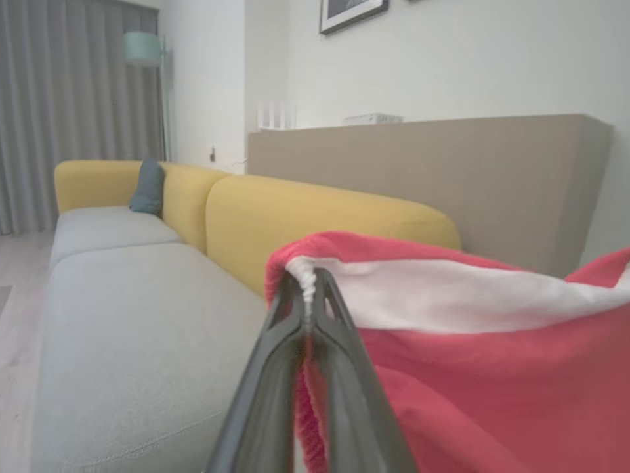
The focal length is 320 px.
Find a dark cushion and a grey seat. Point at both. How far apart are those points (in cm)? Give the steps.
Dark cushion: pixel (146, 199), depth ≈ 217.1 cm
Grey seat: pixel (94, 227), depth ≈ 170.1 cm
Offset across the image ≈ 23.2 cm
Depth offset = 217.1 − 170.1 = 47.0 cm
Total distance = √(offset across the image² + depth offset²) = √(23.2² + 47.0²) = 52.4 cm
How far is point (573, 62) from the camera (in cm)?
82.2
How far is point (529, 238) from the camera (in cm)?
71.3
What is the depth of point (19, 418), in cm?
90.3
